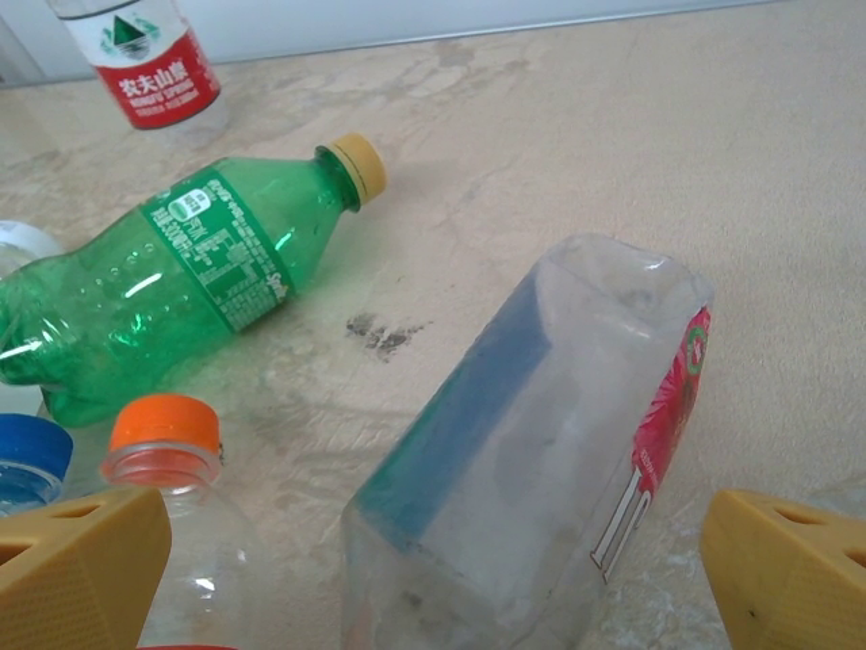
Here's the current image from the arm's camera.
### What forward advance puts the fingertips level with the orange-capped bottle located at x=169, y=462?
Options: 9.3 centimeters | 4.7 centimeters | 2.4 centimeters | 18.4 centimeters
4.7 centimeters

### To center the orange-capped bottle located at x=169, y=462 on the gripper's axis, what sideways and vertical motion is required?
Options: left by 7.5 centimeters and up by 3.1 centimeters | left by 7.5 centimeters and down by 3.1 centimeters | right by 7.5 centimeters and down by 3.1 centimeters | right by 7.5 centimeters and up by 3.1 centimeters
left by 7.5 centimeters and down by 3.1 centimeters

